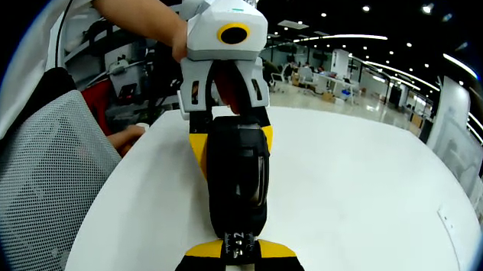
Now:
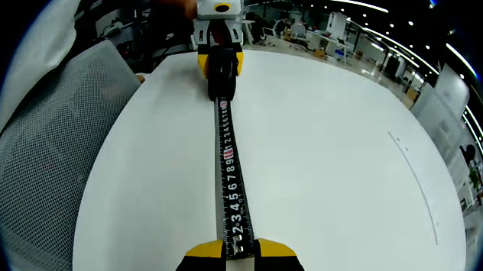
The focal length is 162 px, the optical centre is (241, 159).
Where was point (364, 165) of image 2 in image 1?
out of view
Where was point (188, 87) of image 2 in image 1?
[175, 188]
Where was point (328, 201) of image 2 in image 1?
out of view
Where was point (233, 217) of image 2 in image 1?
out of view
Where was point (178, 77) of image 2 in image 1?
[165, 159]
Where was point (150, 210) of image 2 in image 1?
out of view
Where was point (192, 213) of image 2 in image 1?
out of view
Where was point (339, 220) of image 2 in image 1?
out of view
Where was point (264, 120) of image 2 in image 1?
out of view
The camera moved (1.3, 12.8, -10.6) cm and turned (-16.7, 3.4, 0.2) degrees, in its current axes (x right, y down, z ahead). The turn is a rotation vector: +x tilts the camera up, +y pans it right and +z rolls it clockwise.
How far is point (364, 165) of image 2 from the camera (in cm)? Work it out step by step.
Match in image 1: out of view, so can't triangulate
Depth ≈ 18.5 cm
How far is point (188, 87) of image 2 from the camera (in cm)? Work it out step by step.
Match in image 1: (175, 188)
Lens distortion: too large to triangulate
Depth ≈ 29.4 cm
